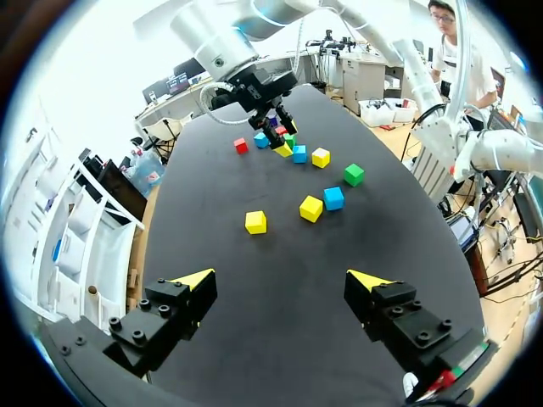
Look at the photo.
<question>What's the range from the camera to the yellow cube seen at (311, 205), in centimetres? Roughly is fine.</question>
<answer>31 centimetres</answer>
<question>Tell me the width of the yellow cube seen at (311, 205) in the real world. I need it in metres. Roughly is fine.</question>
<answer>0.04 metres</answer>
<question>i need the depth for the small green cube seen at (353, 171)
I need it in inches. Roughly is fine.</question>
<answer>13 inches</answer>
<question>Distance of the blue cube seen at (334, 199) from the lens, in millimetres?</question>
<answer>305 millimetres</answer>
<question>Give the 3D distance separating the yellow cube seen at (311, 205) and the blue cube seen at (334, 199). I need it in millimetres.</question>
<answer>43 millimetres</answer>
